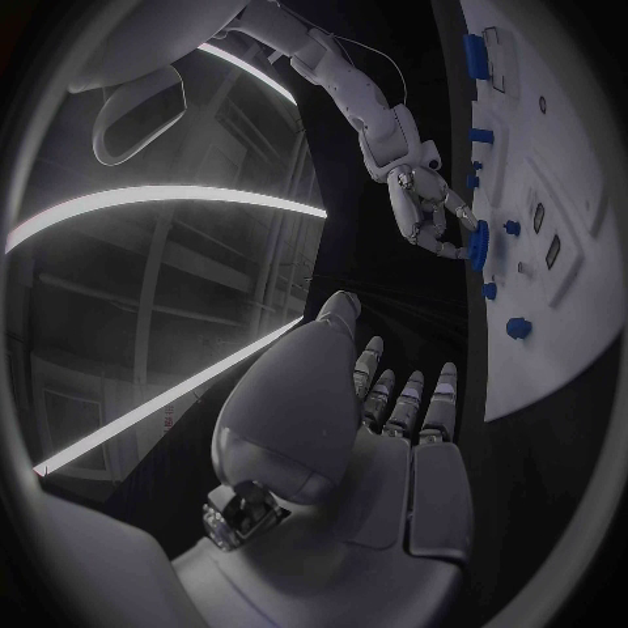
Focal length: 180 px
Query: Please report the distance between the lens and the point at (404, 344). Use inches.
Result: Approximately 34.0 in.
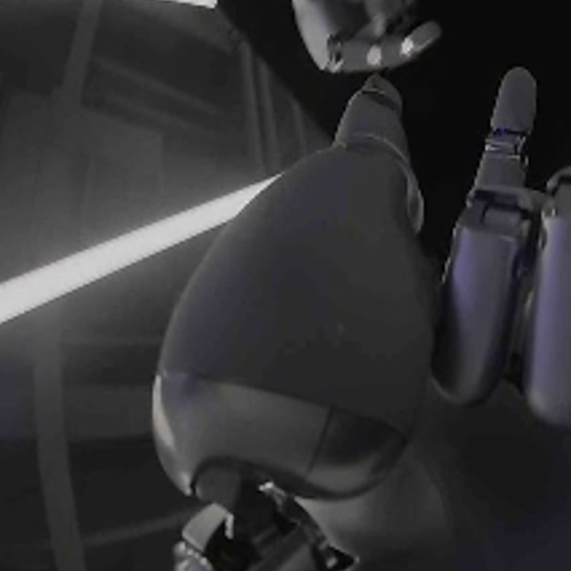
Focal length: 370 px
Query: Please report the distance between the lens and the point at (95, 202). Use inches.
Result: Approximately 91.3 in.
